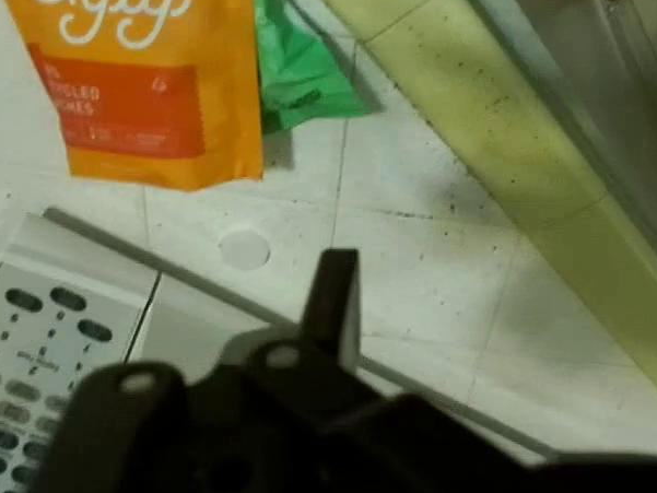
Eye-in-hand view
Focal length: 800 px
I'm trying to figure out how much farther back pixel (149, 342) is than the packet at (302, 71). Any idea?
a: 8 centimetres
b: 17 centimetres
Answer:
a
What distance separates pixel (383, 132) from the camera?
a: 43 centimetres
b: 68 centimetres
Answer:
a
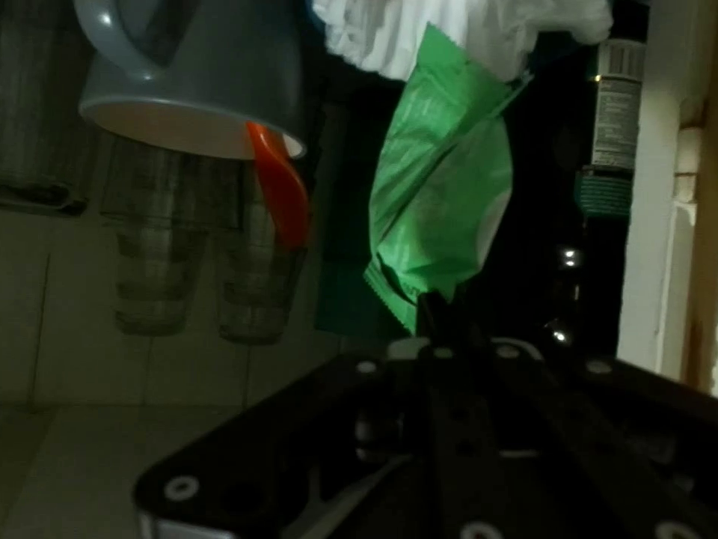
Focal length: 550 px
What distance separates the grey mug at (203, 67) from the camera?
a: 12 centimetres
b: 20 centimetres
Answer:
b
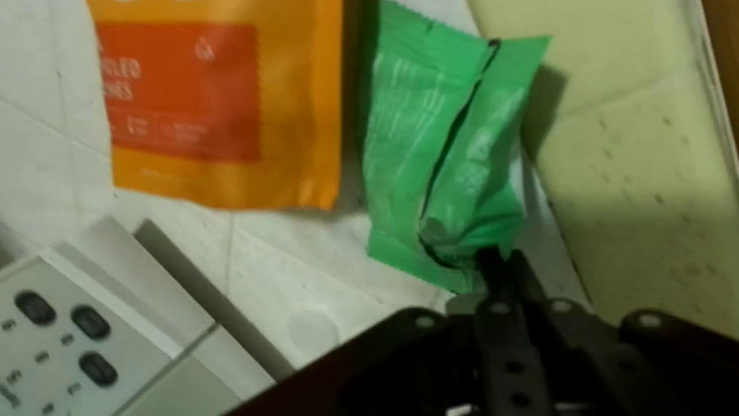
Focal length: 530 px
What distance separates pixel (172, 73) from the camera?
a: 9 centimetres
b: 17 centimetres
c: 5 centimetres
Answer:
b
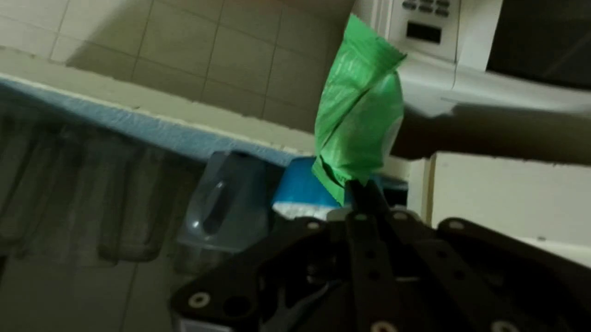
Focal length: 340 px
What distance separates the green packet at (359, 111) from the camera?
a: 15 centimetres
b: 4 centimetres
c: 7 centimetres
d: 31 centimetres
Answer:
a
